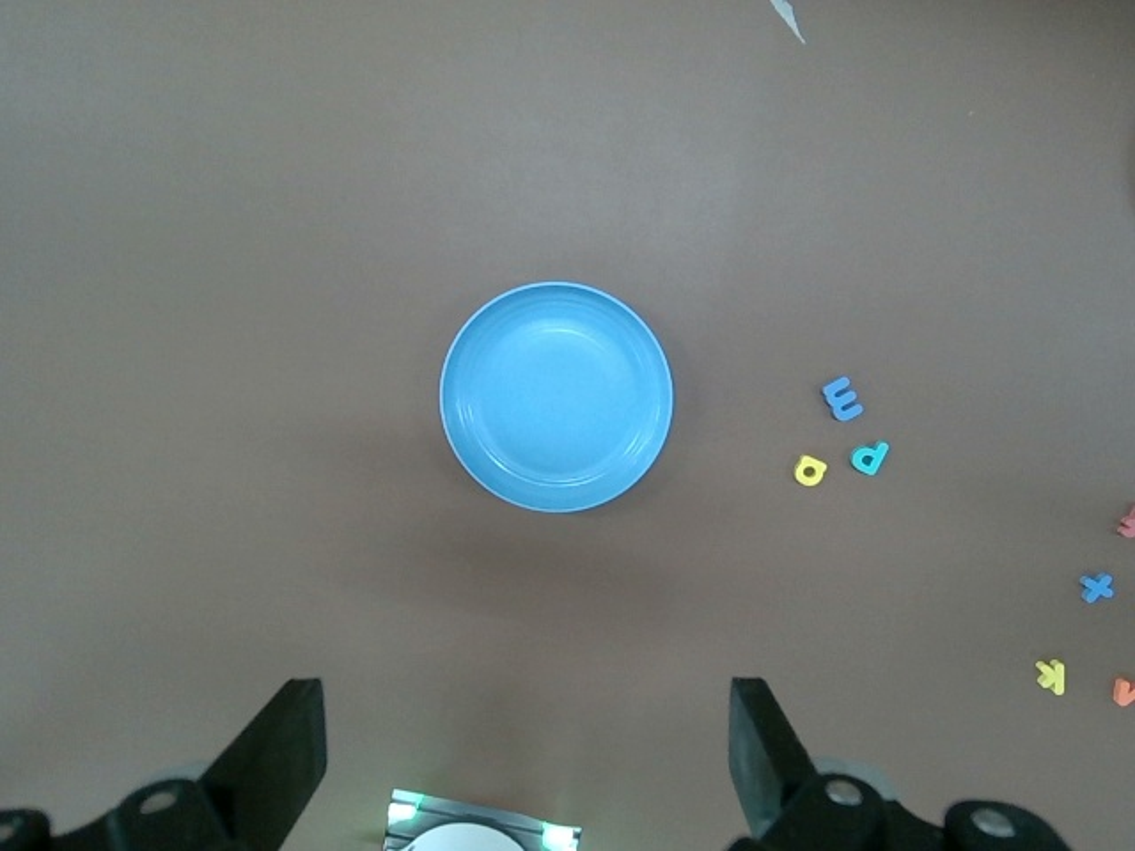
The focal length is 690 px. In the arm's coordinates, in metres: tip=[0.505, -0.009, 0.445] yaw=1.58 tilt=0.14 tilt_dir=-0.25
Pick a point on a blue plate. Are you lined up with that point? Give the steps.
Blue plate: at (557, 389)
Spot straight below the gripper: (579, 389)
Offset right in the picture ≈ -0.019 m
Offset up in the picture ≈ 0.001 m
Picture right, in the arm's axes = (cos(yaw), sin(yaw)) = (cos(1.58), sin(1.58)) = (-0.009, 1.000)
Picture up, in the arm's axes = (-sin(yaw), cos(yaw)) = (-1.000, -0.009)
Move = offset right × picture right + offset up × picture up = -0.019 × (-0.009, 1.000) + 0.001 × (-1.000, -0.009) = (-0.001, -0.019) m
Goal = tip + move = (0.505, -0.009) + (-0.001, -0.019) = (0.504, -0.028) m
Length of the move = √((-0.001)² + (-0.019)²) = 0.019 m
Lined up (within 0.02 m)? 0.019 < 0.02, so yes
